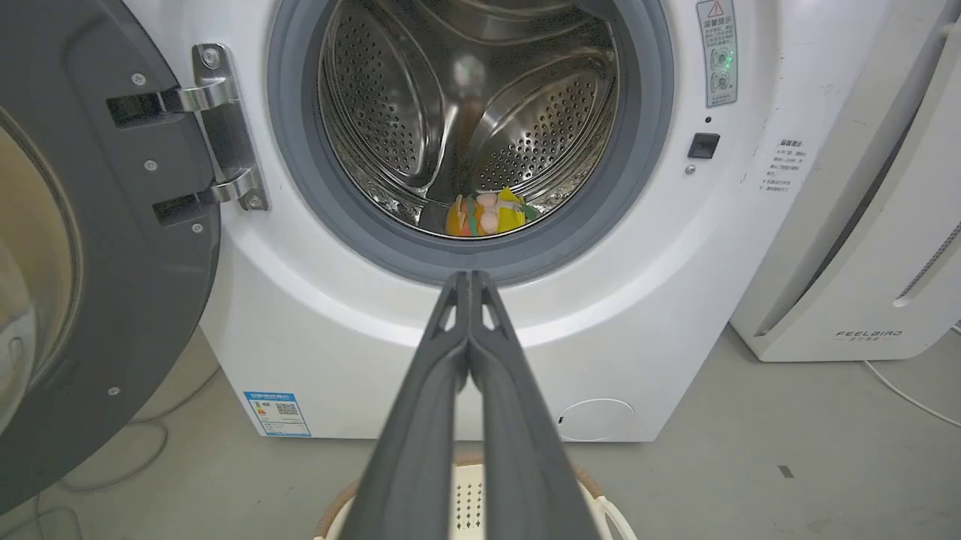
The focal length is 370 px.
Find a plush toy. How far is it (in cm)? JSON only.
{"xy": [485, 214], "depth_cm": 59.0}
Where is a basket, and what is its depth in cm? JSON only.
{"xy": [468, 467], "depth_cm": 42.9}
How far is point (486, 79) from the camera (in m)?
0.638
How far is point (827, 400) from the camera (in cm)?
67.4
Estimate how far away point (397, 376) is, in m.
0.469
